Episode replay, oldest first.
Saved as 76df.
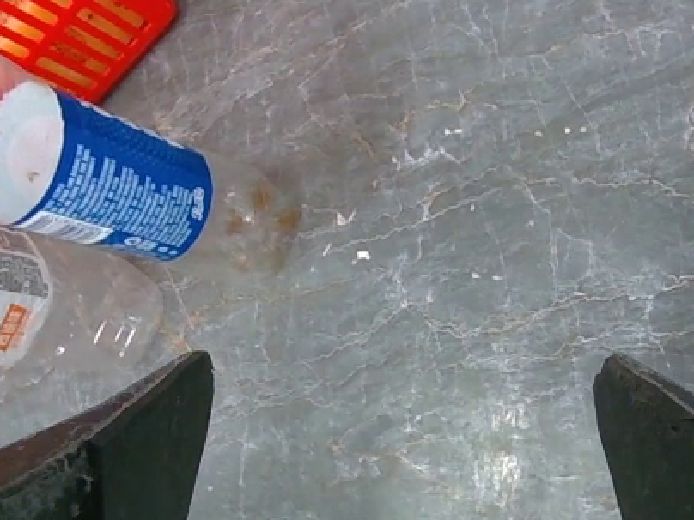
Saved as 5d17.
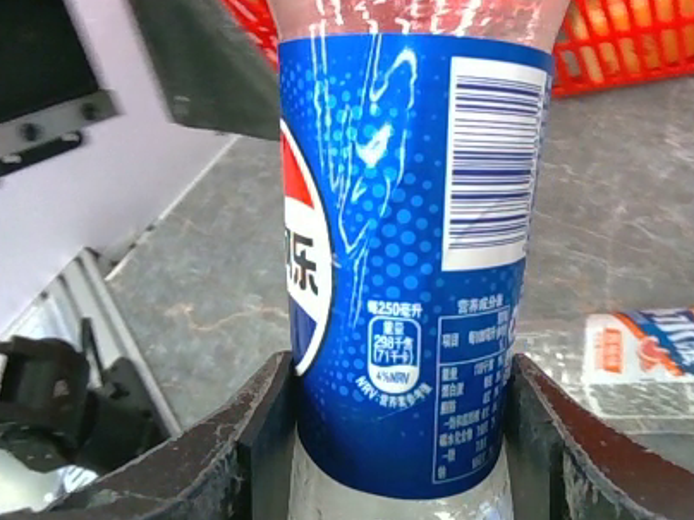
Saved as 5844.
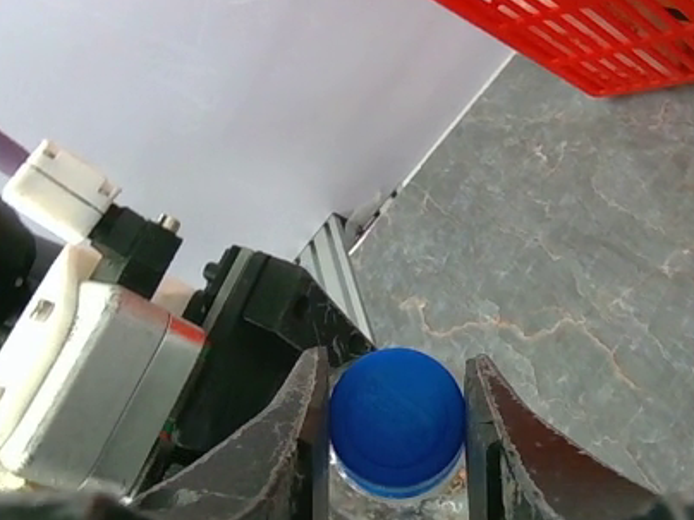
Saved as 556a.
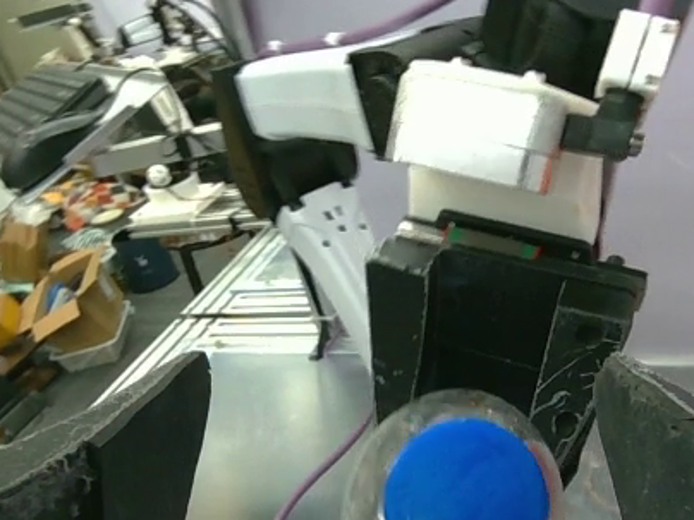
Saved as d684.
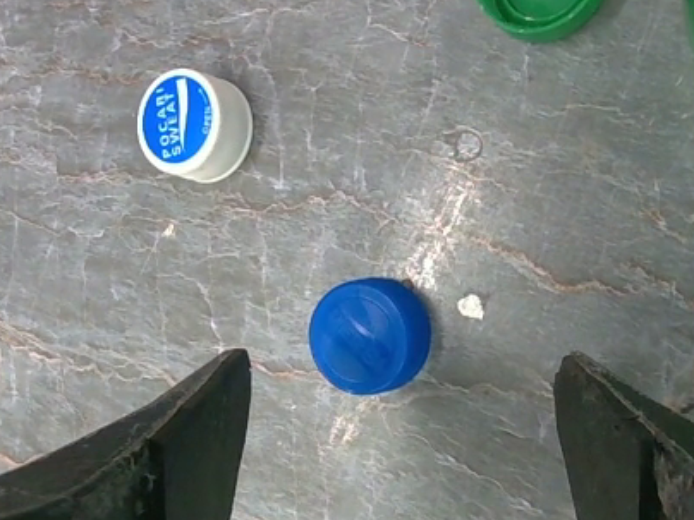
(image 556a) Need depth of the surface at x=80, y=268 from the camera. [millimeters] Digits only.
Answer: 2827
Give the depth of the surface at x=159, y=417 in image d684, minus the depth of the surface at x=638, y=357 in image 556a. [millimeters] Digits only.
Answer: -656
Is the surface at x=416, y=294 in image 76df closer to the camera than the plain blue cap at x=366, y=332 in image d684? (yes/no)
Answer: No.
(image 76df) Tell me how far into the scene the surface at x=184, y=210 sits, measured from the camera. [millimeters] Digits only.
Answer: 310
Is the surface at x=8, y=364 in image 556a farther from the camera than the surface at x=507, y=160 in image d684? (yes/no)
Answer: Yes.
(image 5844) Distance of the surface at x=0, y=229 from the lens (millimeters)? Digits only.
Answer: 208
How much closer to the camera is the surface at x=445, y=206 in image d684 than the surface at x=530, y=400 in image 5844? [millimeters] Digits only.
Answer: 274
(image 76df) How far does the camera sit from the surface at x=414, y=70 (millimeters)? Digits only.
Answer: 351
